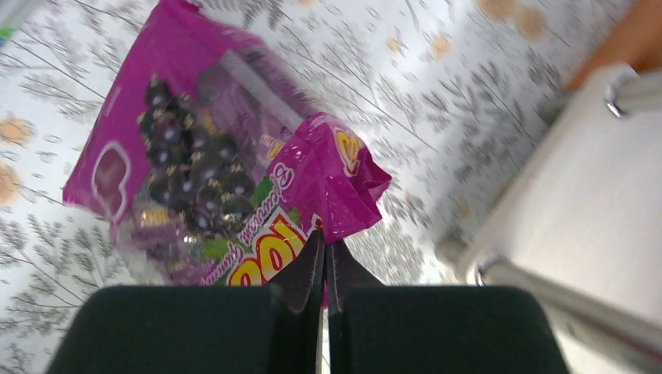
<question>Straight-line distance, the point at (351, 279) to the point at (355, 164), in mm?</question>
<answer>57 mm.</answer>
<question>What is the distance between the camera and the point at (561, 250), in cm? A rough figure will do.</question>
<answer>24 cm.</answer>
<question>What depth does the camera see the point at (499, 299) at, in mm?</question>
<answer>33 mm.</answer>
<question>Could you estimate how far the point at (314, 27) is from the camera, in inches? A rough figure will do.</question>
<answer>10 in.</answer>
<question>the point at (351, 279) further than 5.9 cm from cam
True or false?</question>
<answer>True.</answer>
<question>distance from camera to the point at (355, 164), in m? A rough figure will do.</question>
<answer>0.13 m.</answer>
